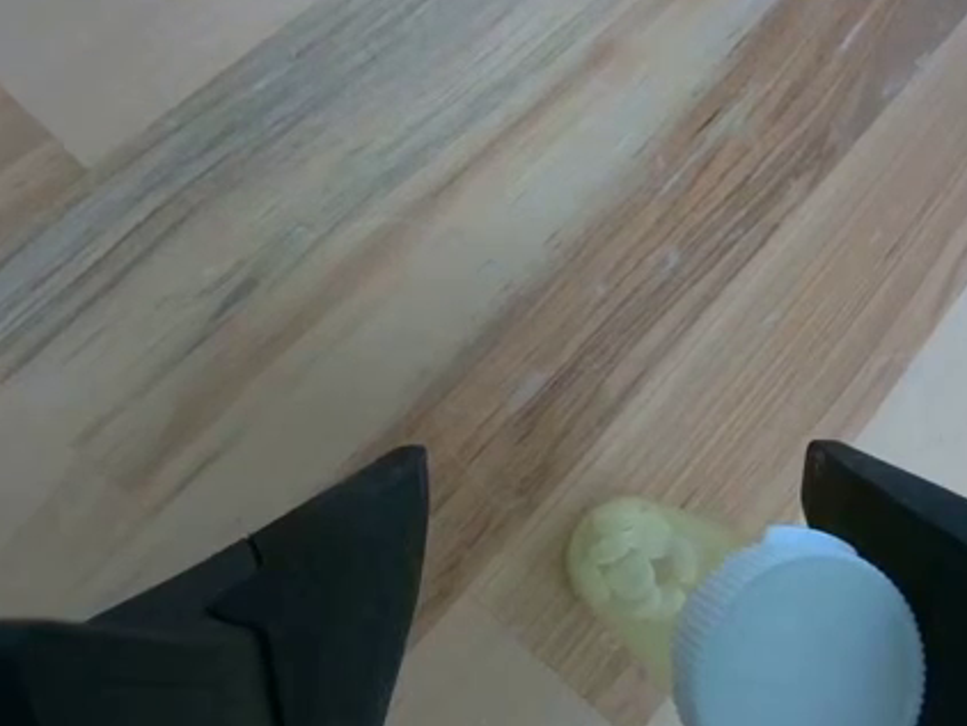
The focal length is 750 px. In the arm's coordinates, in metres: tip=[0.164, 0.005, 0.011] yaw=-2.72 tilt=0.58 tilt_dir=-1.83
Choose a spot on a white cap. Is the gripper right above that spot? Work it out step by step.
White cap: at (798, 642)
Where the gripper would land: (554, 467)
Error right in the picture ~ -0.004 m
Error up in the picture ~ -0.011 m
Picture right, in the arm's axes = (cos(yaw), sin(yaw)) = (cos(-2.72), sin(-2.72)) = (-0.912, -0.409)
Picture up, in the arm's axes = (-sin(yaw), cos(yaw)) = (0.409, -0.912)
Move = error right * picture right + error up * picture up = -0.004 * (-0.912, -0.409) + (-0.011) * (0.409, -0.912) = (-0.001, 0.012) m
Goal = tip + move = (0.164, 0.005) + (-0.001, 0.012) = (0.163, 0.017) m
Distance to move = sqrt((-0.001)**2 + 0.012**2) = 0.012 m
Lined up (within 0.02 m)? 0.012 < 0.02, so yes
